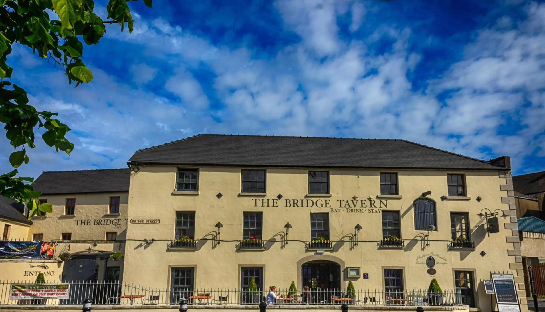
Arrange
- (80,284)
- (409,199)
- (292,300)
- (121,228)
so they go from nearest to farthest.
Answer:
(80,284) < (292,300) < (409,199) < (121,228)

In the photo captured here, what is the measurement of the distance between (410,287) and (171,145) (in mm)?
14493

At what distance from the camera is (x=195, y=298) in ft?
59.8

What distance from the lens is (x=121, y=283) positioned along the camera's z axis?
782 inches

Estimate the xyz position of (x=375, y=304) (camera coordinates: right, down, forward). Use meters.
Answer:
(4.93, 7.09, 19.78)

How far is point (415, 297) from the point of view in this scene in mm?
20203

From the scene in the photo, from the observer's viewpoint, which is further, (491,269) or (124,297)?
(491,269)

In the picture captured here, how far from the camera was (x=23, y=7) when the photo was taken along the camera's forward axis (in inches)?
161

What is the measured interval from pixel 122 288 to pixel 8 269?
16.4 ft

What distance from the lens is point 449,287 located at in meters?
20.7

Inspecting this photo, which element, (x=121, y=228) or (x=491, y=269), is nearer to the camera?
(x=491, y=269)

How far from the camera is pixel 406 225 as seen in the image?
844 inches

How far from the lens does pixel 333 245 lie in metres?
21.0

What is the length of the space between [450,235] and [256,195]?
10.3 m

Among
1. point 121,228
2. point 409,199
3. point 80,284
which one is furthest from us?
point 121,228

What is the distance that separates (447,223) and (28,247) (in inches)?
819

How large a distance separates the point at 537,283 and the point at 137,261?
2621 cm

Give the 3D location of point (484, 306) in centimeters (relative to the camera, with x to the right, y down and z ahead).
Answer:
(1050, 745, 2050)

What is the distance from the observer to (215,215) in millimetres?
21016

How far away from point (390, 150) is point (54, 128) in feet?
71.2

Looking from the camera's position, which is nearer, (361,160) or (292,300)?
(292,300)

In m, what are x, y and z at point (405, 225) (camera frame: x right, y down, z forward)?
(6.89, 3.62, 21.45)

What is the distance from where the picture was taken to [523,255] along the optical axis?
99.3 feet
